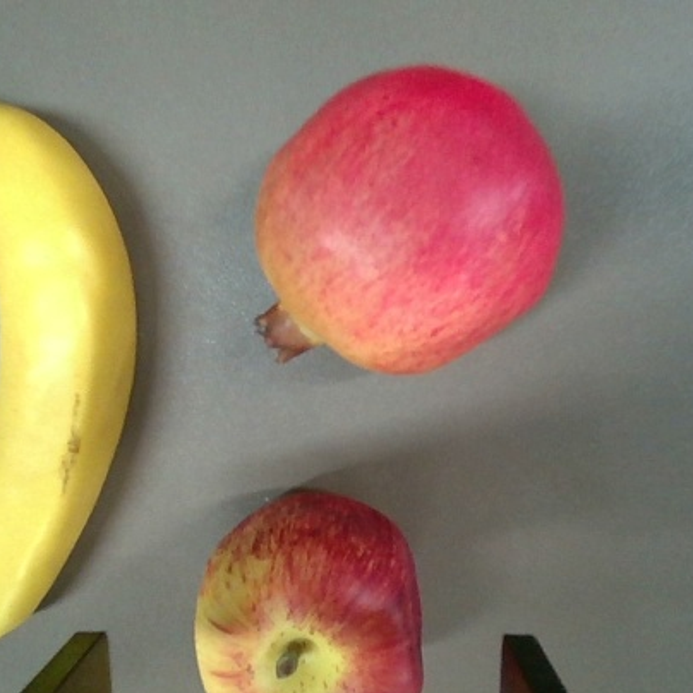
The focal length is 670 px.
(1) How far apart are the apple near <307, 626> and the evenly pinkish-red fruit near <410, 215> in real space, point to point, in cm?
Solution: 10.7 cm
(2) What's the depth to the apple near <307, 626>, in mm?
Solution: 175 mm
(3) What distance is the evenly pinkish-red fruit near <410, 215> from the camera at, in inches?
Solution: 5.6 in
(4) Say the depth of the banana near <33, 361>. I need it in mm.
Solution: 195 mm
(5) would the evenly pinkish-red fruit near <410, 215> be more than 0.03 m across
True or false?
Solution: true
